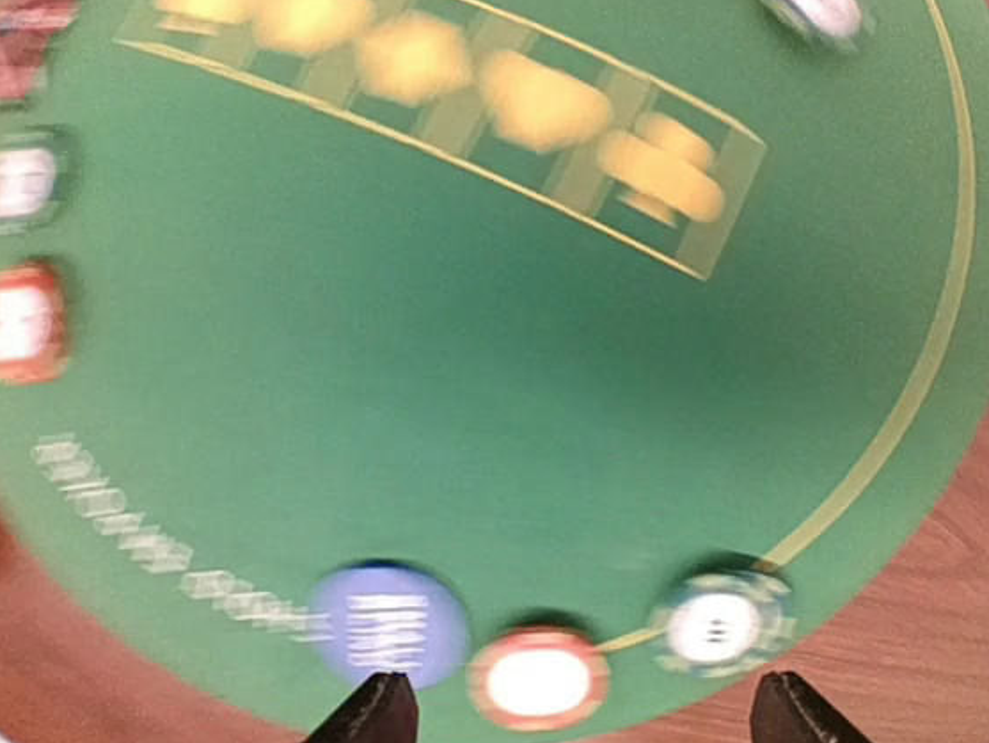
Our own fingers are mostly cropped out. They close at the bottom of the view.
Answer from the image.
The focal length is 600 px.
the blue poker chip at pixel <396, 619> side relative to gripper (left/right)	left
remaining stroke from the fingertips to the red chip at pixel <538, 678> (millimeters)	69
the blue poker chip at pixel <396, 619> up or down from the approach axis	down
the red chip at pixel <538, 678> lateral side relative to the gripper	left
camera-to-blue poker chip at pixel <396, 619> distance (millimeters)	185
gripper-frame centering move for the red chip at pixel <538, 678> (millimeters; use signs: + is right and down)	[-13, 76]
